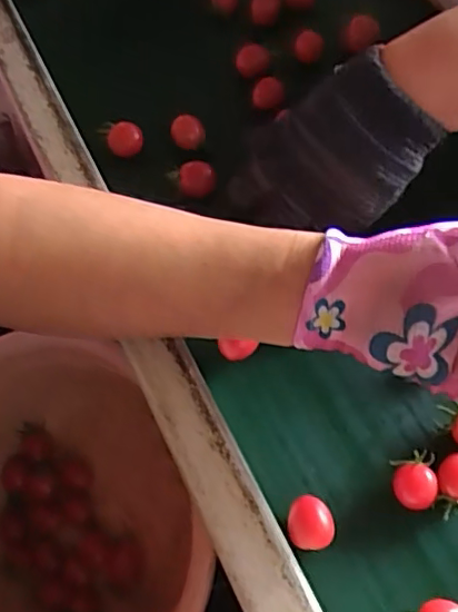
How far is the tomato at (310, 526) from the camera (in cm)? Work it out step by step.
Opposite edges: (310, 494), (310, 551)
True span ≈ 3.2 cm
Apparent span = 551 − 494 = 57 px
Focal length ≈ 640 px
Distance from the camera = focal length × true span / apparent span = 640 × 3.2 / 57 = 35.9 cm
